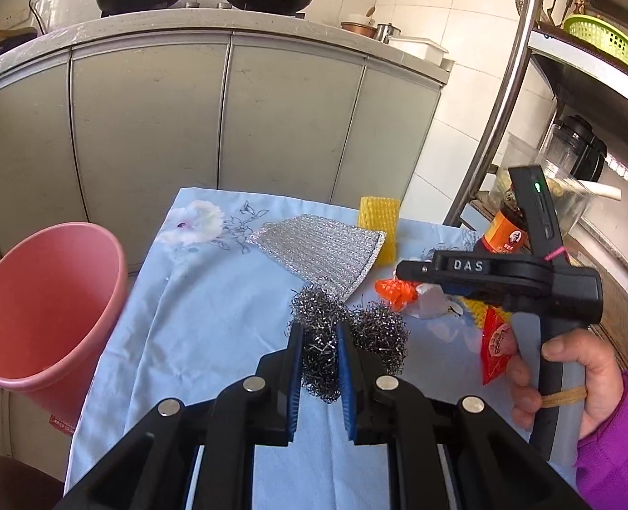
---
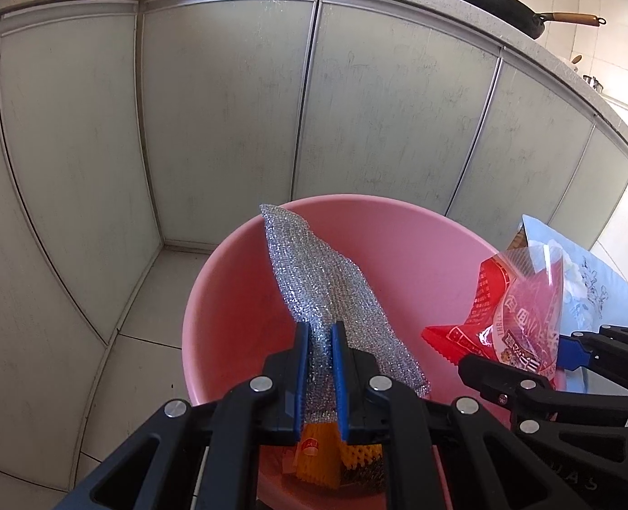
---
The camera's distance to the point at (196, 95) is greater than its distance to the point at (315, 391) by 37.5 cm.
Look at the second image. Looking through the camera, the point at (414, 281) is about 23.4 cm away.
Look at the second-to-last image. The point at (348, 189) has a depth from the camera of 98.1 cm.
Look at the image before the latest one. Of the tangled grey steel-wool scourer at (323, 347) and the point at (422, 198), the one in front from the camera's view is the tangled grey steel-wool scourer at (323, 347).
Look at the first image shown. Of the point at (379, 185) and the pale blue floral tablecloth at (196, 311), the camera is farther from the point at (379, 185).
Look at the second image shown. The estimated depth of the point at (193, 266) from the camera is 75.5 cm.
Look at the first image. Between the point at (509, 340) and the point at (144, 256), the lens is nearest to the point at (509, 340).
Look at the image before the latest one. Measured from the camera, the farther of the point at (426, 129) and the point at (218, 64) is the point at (426, 129).
